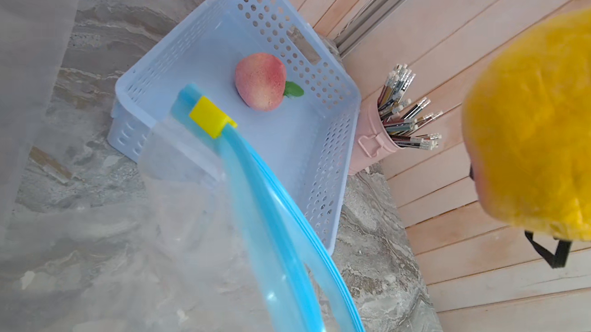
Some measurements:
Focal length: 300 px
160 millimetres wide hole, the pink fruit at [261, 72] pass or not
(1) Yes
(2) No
(1)
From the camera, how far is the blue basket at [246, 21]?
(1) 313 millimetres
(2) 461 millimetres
(2)
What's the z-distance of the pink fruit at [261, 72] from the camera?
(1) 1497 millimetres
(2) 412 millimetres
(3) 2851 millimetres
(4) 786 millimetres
(2)
